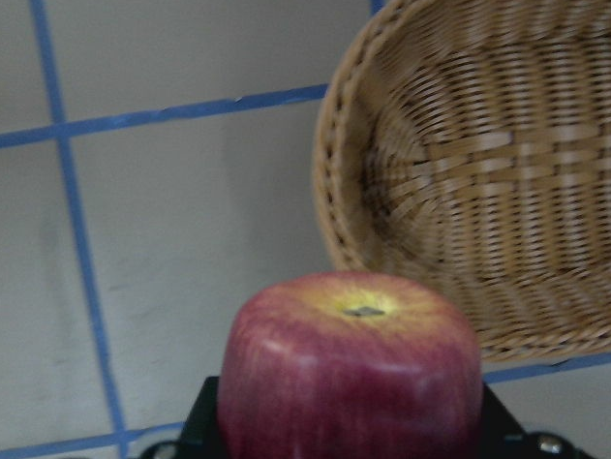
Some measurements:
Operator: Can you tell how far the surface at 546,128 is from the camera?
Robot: 32.5cm
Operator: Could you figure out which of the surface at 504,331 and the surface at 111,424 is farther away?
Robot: The surface at 111,424
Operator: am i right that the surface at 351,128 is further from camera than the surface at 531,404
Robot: Nope
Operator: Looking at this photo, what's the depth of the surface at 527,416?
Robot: 36.6cm
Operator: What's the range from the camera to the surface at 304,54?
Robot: 31.9cm
